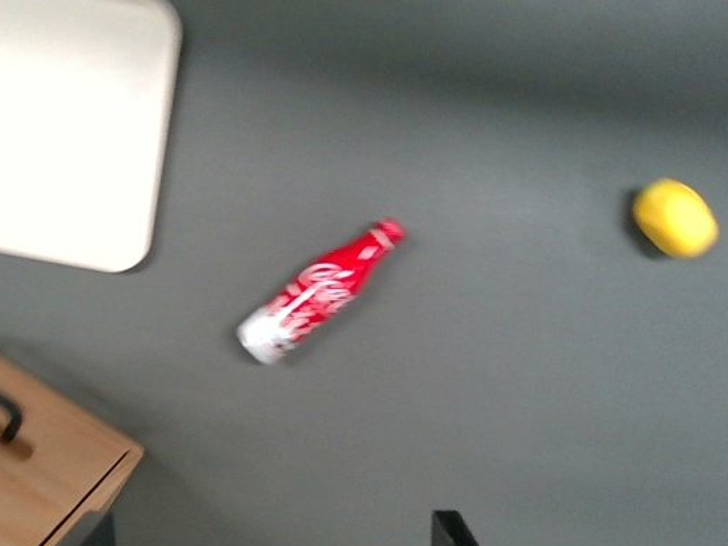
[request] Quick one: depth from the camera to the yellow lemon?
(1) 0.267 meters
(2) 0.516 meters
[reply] 2
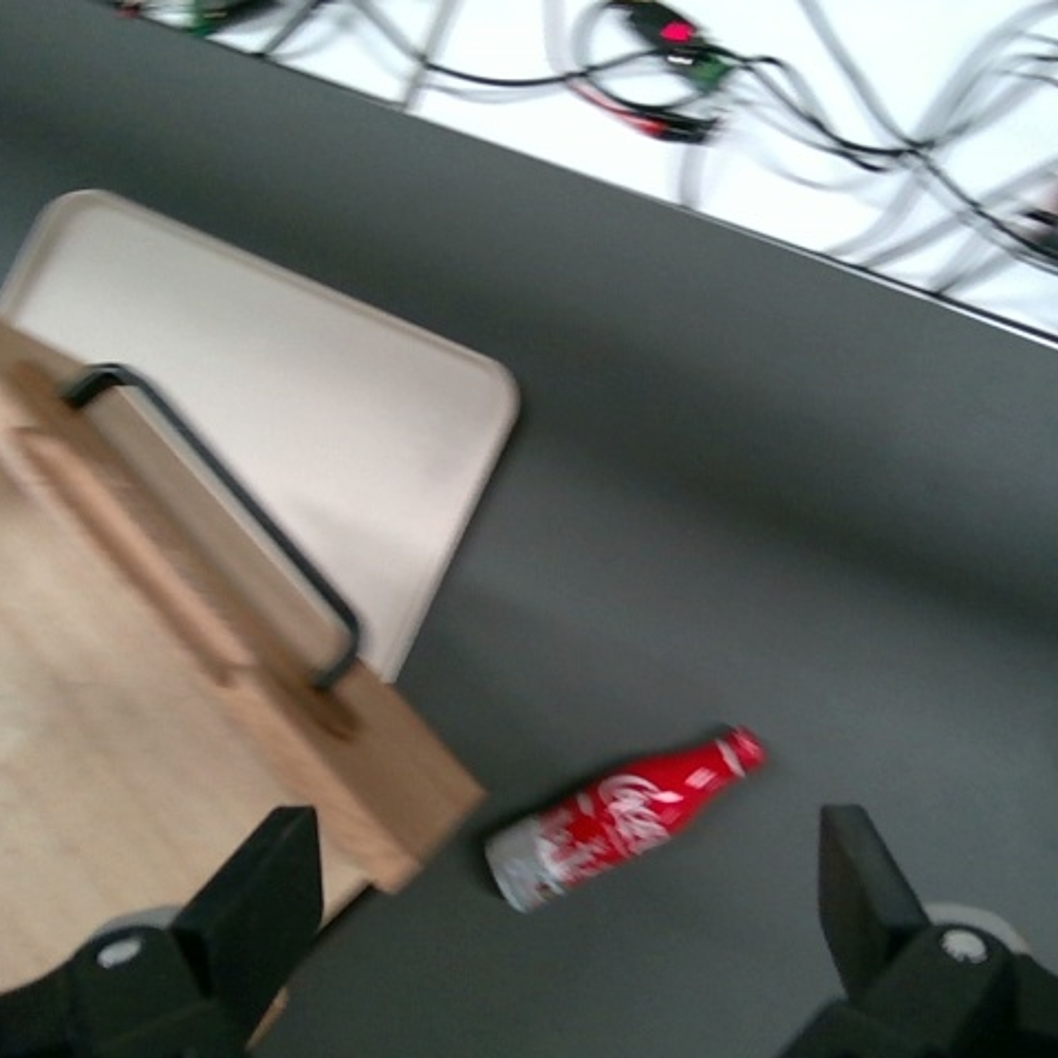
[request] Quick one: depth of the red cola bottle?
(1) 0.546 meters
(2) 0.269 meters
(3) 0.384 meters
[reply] 1
